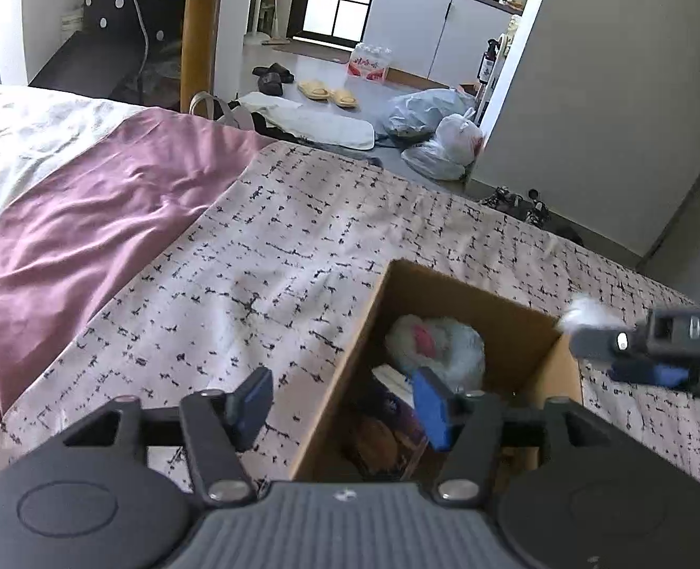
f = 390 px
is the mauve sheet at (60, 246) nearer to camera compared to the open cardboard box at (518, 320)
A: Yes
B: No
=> B: No
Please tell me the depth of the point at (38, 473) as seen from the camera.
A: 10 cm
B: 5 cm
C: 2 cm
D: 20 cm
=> B: 5 cm
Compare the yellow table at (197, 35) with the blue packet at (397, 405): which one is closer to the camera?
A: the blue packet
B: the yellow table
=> A: the blue packet
